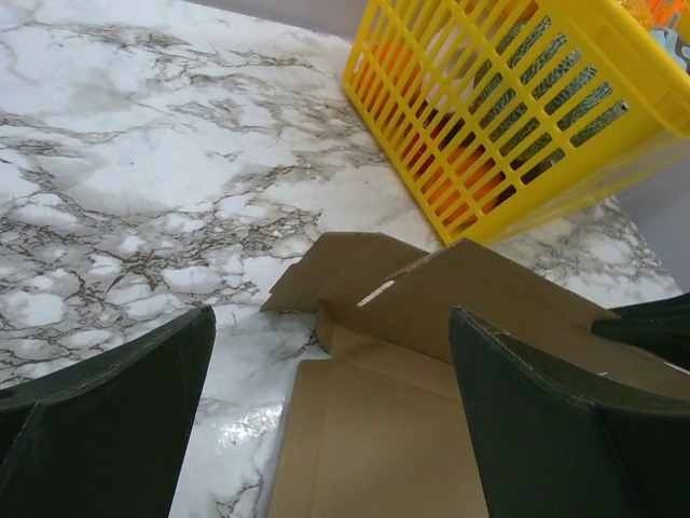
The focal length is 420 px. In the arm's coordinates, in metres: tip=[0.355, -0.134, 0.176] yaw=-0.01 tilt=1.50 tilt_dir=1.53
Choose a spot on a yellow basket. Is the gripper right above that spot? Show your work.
Yellow basket: pixel (513, 112)
Going straight down, the gripper lands at: (230, 424)
Offset right in the picture: about 0.154 m
Offset up in the picture: about 0.220 m
Picture right, in the arm's axes = (cos(yaw), sin(yaw)) = (cos(-0.01), sin(-0.01)) = (1.000, -0.010)
Picture up, in the arm's axes = (-sin(yaw), cos(yaw)) = (0.010, 1.000)
Move = offset right * picture right + offset up * picture up = 0.154 * (1.000, -0.010) + 0.220 * (0.010, 1.000) = (0.156, 0.218) m
Target = tip + move = (0.355, -0.134) + (0.156, 0.218) = (0.511, 0.084) m
Distance to move = sqrt(0.156^2 + 0.218^2) = 0.268 m
Lined up (within 0.02 m)? 0.268 >= 0.02, so no
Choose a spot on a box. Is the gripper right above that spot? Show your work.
Box: pixel (377, 445)
Going straight down, the gripper lands at: (230, 424)
Offset right in the picture: about 0.106 m
Offset up in the picture: about -0.002 m
Picture right, in the arm's axes = (cos(yaw), sin(yaw)) = (cos(-0.01), sin(-0.01)) = (1.000, -0.010)
Picture up, in the arm's axes = (-sin(yaw), cos(yaw)) = (0.010, 1.000)
Move = offset right * picture right + offset up * picture up = 0.106 * (1.000, -0.010) + (-0.002) * (0.010, 1.000) = (0.106, -0.003) m
Target = tip + move = (0.355, -0.134) + (0.106, -0.003) = (0.461, -0.137) m
Distance to move = sqrt(0.106^2 + (-0.003)^2) = 0.106 m
Lined up (within 0.02 m)? 0.106 >= 0.02, so no
